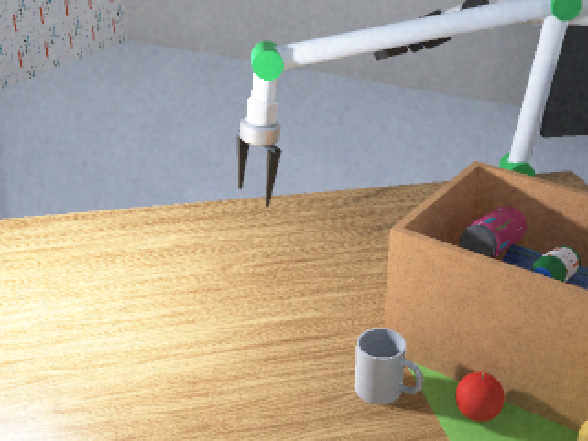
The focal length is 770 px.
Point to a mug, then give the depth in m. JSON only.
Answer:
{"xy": [383, 374], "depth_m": 1.104}

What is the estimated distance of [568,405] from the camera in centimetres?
106.4

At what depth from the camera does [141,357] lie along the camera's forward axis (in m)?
1.23

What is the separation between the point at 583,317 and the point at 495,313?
0.13 m

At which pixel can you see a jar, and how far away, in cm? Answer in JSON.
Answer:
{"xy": [493, 231], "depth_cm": 116.2}

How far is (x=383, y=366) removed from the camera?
1.10m

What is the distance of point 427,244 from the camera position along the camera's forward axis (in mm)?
1101

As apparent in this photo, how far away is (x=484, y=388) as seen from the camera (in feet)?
3.50

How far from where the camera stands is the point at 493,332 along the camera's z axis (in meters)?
1.09

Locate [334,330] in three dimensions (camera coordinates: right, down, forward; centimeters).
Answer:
(6.8, 17.9, 128.4)

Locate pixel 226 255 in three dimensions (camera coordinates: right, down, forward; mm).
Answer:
(-126, 64, 1489)

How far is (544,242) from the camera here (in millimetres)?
1306

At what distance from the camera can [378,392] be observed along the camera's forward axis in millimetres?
1121
